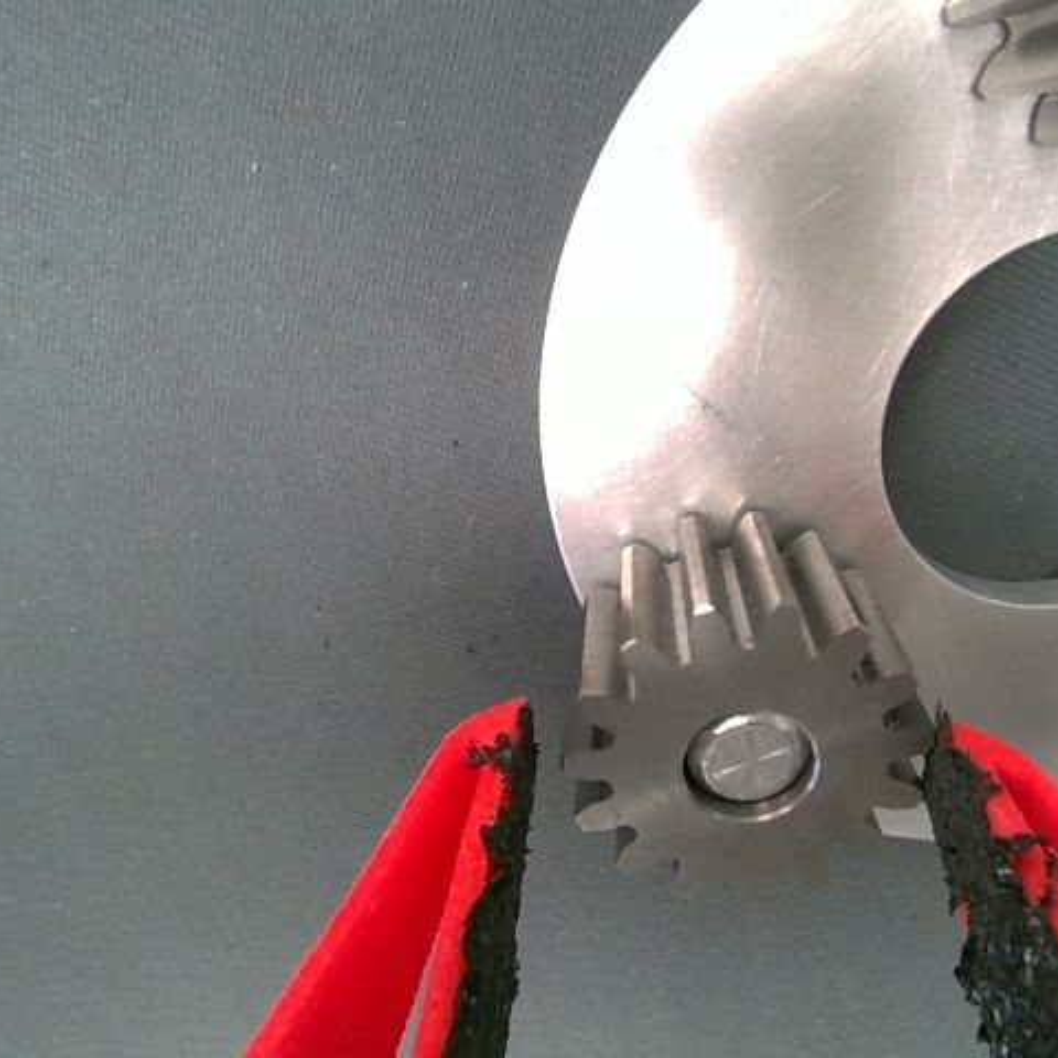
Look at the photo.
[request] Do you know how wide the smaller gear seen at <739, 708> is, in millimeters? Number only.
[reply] 37
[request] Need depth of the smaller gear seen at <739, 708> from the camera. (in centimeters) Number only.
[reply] 9.1
